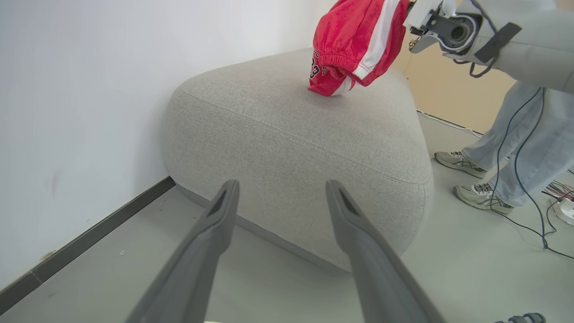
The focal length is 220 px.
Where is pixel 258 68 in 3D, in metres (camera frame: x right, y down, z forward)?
(-0.068, -0.208, 0.527)

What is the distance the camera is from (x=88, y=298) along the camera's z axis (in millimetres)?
367

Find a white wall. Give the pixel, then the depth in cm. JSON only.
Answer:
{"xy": [67, 89], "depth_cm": 31.0}

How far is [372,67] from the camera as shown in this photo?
0.364 metres

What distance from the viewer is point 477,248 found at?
0.705 m

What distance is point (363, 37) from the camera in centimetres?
35.1

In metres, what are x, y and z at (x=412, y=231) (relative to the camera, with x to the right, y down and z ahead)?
(0.209, 0.128, 0.360)

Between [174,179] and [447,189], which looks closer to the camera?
[174,179]

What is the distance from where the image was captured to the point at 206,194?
469 mm

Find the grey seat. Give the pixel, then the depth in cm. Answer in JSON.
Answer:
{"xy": [291, 134], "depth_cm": 37.2}

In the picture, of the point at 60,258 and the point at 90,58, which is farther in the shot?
the point at 60,258

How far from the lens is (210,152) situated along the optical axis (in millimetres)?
415

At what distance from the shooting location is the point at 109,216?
1.557ft

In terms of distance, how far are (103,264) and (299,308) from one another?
0.406m

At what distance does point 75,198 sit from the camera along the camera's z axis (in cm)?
39.0

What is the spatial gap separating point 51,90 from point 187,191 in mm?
346

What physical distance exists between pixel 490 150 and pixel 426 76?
2.942 ft

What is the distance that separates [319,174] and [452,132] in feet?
5.610

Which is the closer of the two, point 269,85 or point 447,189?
point 269,85
